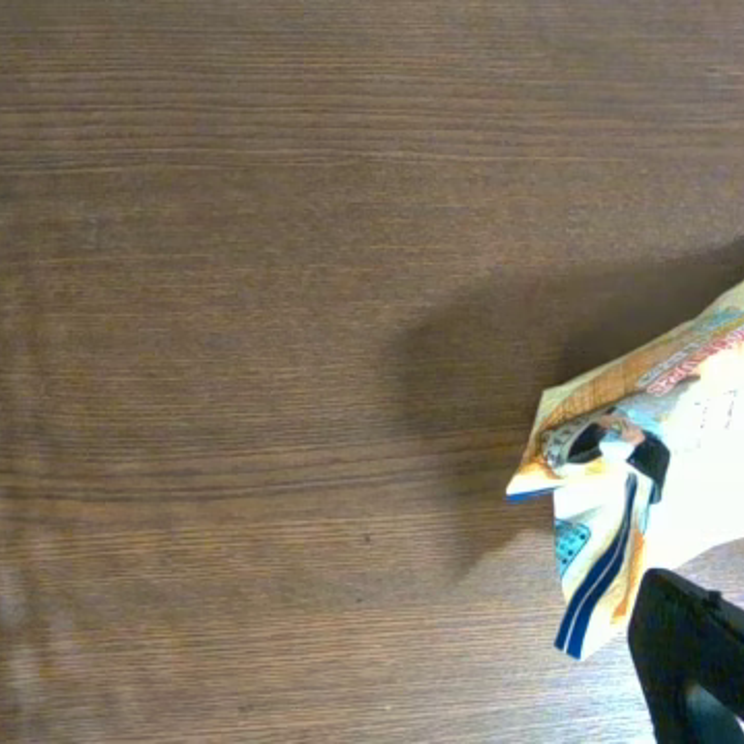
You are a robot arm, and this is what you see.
Q: Relative to the gripper, how far over to the left or right is the snack bag at (720, 441)?
[a] right 18.6 centimeters
[b] left 18.6 centimeters
A: [a]
Q: would 10 centimeters of forward travel leave the gripper short of the snack bag at (720, 441)
[a] Yes
[b] No
A: [a]
